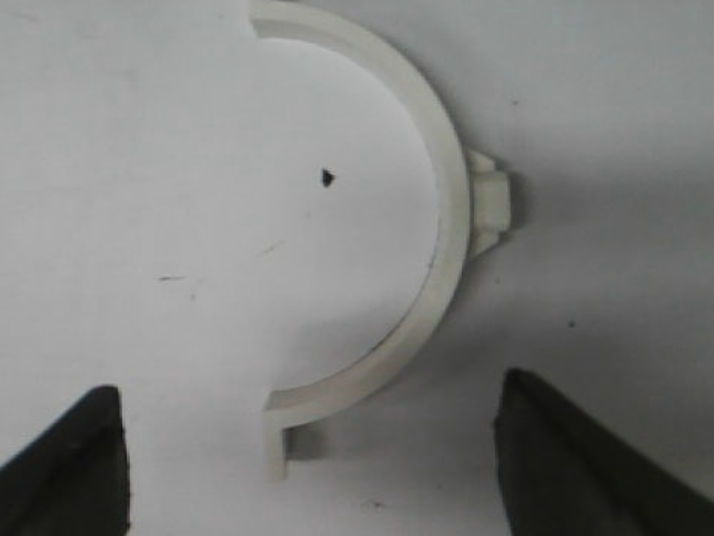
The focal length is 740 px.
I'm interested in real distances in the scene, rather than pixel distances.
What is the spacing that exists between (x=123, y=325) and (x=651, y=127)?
0.574 ft

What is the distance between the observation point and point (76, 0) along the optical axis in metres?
0.23

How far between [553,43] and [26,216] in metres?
0.17

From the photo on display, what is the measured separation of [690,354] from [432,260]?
83mm

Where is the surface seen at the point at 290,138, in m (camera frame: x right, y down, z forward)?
(-0.021, -0.041, 0.231)

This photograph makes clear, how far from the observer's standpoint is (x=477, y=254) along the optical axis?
0.771ft

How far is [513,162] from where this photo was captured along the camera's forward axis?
234mm

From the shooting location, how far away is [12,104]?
22.8cm

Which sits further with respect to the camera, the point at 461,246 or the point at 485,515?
the point at 485,515

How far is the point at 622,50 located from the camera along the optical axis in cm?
23.4

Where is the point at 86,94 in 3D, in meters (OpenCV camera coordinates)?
(-0.085, -0.055, 0.229)

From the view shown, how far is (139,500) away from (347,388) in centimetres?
7.8

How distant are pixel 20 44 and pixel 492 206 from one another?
0.15 metres

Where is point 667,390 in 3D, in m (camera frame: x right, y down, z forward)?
(0.094, 0.037, 0.238)

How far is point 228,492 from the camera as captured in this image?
0.23 m

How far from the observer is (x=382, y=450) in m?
0.24

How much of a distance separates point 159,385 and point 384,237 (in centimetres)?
8.5

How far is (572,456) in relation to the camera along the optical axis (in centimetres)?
9.2

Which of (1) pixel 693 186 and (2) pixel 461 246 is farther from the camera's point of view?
(1) pixel 693 186

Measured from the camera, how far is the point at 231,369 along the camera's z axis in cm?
23.3
